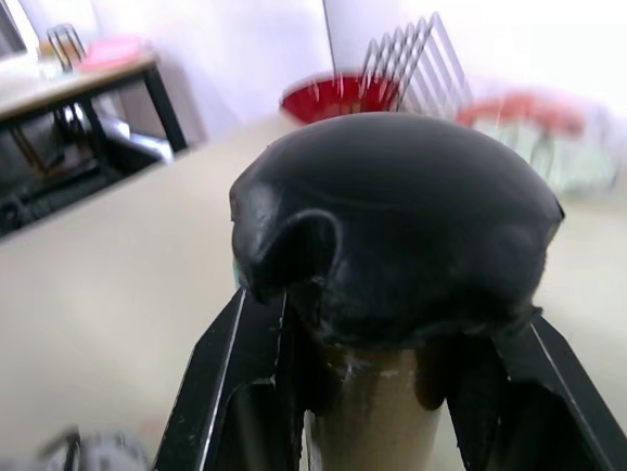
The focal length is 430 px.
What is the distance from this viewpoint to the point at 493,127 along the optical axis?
0.55 metres

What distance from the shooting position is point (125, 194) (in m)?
0.73

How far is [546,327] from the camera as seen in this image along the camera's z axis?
0.07 metres

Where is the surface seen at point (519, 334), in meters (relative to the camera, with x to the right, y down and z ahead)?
(0.032, 0.015, 0.066)

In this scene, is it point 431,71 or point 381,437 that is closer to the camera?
point 381,437

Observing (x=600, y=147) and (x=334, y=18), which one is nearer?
(x=600, y=147)

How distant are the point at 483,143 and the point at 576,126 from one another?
1.961 ft

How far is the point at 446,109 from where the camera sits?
0.76 meters

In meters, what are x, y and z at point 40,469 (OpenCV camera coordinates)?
(-0.155, 0.133, 0.246)

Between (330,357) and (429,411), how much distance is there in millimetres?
23

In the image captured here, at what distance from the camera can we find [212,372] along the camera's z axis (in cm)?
6.1

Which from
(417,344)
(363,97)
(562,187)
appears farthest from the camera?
(363,97)

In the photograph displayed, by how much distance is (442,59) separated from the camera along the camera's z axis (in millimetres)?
748

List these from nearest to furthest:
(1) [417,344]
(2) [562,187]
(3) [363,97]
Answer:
1. (1) [417,344]
2. (2) [562,187]
3. (3) [363,97]

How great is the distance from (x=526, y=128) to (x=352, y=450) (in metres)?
0.56

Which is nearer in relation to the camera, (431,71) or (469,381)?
(469,381)

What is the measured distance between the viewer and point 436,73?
765 mm

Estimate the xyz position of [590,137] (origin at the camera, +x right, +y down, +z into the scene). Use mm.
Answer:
(355, -126, 531)

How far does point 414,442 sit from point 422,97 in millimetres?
790

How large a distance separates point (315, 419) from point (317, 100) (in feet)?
2.61

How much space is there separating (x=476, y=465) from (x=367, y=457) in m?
0.02

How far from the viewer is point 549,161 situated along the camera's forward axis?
50.1cm

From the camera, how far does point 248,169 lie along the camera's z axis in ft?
0.21
